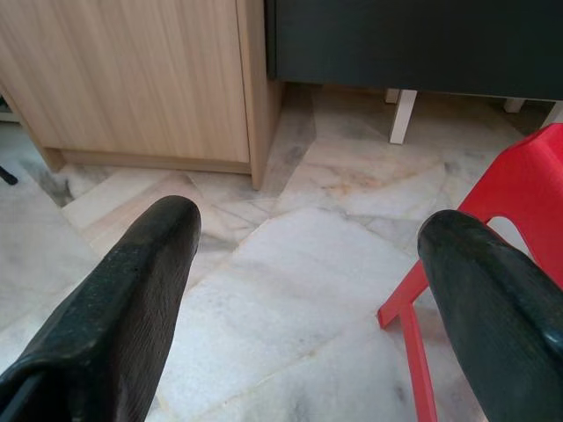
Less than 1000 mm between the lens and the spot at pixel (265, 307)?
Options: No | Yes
Yes
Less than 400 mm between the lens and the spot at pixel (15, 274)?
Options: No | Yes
No
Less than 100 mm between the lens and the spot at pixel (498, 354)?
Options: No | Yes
Yes
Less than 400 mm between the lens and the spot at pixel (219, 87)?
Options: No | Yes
No
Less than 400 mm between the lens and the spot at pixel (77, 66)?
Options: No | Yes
No
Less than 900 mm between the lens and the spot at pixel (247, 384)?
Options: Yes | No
Yes
